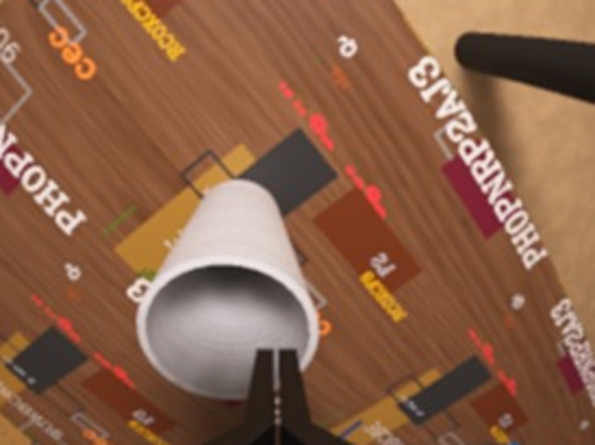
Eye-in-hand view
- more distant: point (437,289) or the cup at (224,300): point (437,289)
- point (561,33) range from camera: 38.0 inches
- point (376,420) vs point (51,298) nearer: point (51,298)
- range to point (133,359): 11.9 inches
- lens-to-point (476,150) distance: 10.3 inches
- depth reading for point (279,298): 8.6 inches
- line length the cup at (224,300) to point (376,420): 7.4 inches
